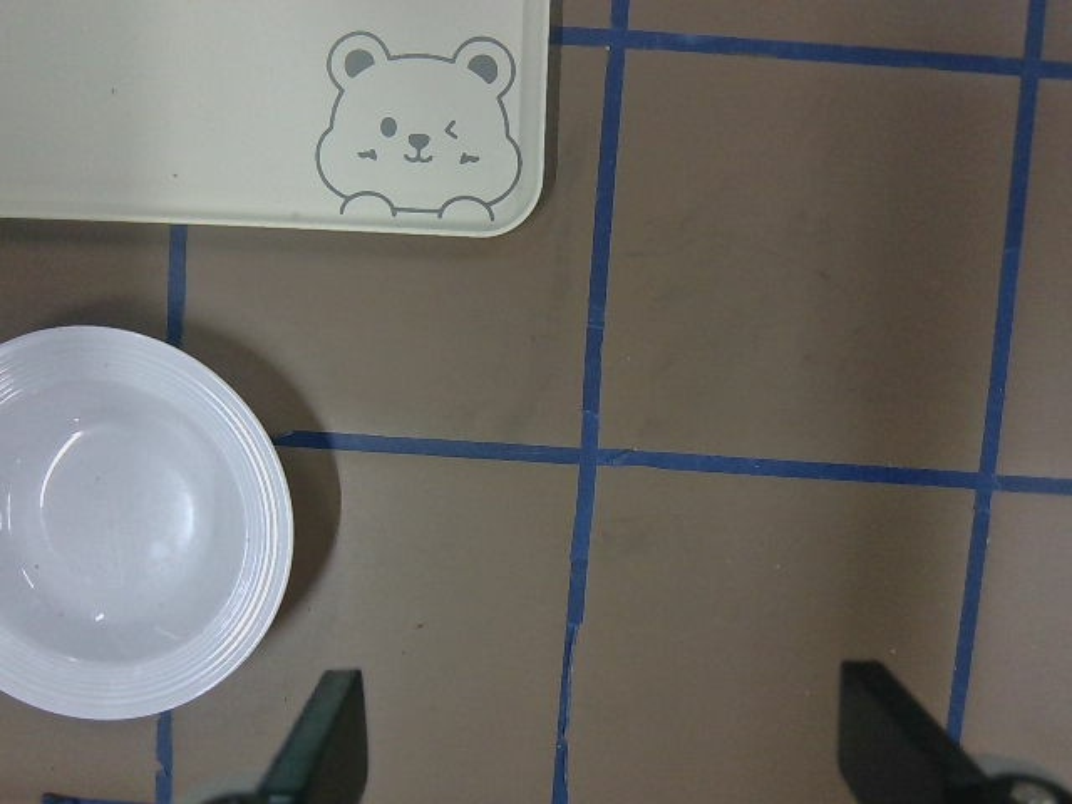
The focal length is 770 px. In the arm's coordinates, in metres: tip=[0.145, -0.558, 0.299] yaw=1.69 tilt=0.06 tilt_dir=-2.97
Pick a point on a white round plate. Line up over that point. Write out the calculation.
White round plate: pixel (116, 570)
Spot straight below the gripper: (564, 484)
Error right in the image ≈ -0.265 m
Error up in the image ≈ -0.046 m
Image right, in the arm's axes = (cos(yaw), sin(yaw)) = (cos(1.69), sin(1.69)) = (-0.119, 0.993)
Image up, in the arm's axes = (-sin(yaw), cos(yaw)) = (-0.993, -0.119)
Move = error right * image right + error up * image up = -0.265 * (-0.119, 0.993) + (-0.046) * (-0.993, -0.119) = (0.077, -0.258) m
New position = tip + move = (0.145, -0.558) + (0.077, -0.258) = (0.222, -0.816) m
Distance to move = sqrt(0.077^2 + (-0.258)^2) = 0.269 m
Lined up before moving (within 0.02 m)? 0.269 >= 0.02, so no
